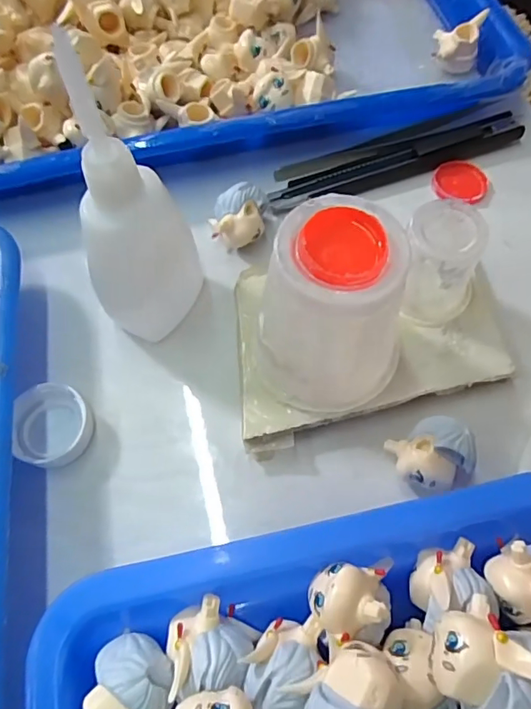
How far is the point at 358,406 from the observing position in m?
0.18

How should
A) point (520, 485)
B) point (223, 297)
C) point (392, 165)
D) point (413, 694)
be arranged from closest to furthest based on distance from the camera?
1. point (413, 694)
2. point (520, 485)
3. point (223, 297)
4. point (392, 165)

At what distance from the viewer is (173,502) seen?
0.18 m

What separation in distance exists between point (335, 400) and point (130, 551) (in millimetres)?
90

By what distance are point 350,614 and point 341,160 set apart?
0.20 m

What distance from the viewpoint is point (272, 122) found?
8.91 inches

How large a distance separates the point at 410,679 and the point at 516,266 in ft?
0.57

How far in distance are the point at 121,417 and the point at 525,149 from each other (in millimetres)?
238

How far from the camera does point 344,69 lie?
27.6 cm

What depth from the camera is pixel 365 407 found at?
18.5cm

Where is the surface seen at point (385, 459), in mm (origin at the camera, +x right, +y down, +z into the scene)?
(45, 39, 184)

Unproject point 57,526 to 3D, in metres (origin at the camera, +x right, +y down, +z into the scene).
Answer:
(-0.074, 0.061, 0.176)

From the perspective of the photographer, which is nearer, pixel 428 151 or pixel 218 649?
pixel 218 649

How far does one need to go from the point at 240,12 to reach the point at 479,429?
235 mm

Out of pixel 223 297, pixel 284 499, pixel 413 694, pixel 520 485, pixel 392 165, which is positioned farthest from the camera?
pixel 392 165

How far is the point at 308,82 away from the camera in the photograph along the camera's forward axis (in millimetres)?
242

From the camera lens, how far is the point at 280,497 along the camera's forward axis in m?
0.18

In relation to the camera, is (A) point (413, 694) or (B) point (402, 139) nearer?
(A) point (413, 694)

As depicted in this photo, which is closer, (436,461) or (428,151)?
(436,461)

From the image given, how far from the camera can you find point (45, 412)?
0.644 feet

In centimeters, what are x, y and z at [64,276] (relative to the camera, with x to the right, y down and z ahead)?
(-9.1, -3.5, 22.5)

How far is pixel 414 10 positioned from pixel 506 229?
16.6cm

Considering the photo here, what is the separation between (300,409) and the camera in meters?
0.18
